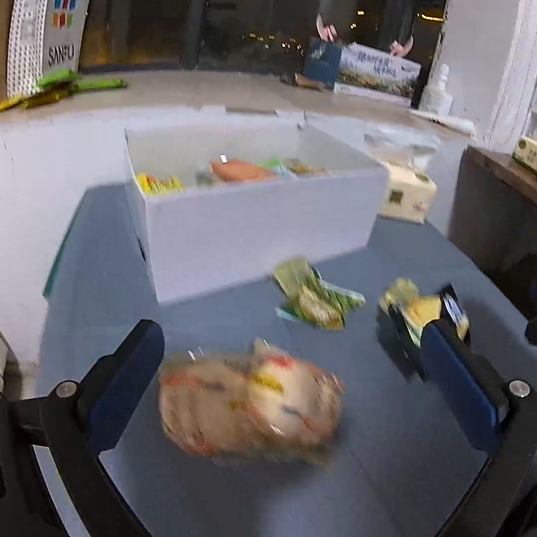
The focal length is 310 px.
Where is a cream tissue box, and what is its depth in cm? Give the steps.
Pixel: (408, 197)
Edge pixels: (400, 219), (410, 168)
Span in pixels = sqrt((410 - 400)^2 + (219 - 168)^2) = 52 px
Physical span: about 8.8 cm
Distance from the camera = focal length * physical span / span in pixels = 310 * 8.8 / 52 = 52.5 cm
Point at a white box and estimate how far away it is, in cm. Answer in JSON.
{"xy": [202, 238], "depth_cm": 27.0}
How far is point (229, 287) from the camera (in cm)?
32.4
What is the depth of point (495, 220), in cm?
98.5
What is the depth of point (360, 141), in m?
0.597
